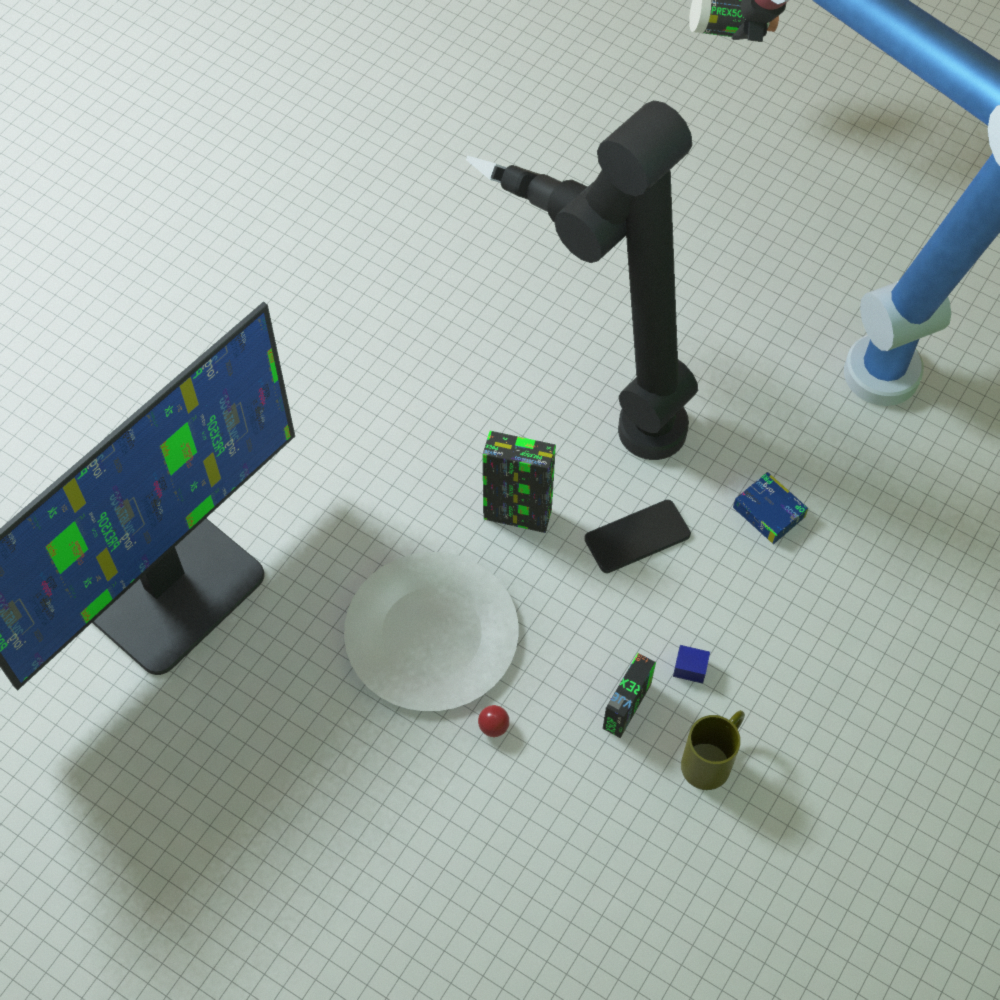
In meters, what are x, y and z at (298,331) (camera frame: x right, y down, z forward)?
(-0.312, -0.261, 2.507)

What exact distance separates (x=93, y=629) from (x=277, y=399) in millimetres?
424

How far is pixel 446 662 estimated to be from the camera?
7.328ft

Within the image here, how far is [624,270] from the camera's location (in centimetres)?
256.5

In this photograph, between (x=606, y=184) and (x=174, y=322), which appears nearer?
(x=606, y=184)

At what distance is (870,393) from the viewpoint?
242.1 cm

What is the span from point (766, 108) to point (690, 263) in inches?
14.07

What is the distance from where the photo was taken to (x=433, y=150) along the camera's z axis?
2.684m

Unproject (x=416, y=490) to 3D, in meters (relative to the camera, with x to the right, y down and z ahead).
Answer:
(-0.122, -0.014, 2.370)

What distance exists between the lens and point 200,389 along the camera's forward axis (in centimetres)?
200.5

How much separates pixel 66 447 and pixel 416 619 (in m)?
0.599

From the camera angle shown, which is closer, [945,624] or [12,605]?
[12,605]

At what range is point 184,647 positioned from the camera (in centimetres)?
223.7

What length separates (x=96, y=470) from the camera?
1.928 meters

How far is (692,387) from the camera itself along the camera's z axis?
7.586 ft

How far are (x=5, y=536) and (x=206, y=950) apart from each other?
593 millimetres

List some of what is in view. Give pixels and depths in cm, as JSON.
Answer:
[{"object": "box", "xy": [770, 507], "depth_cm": 232.5}]

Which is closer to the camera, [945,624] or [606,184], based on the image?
[606,184]
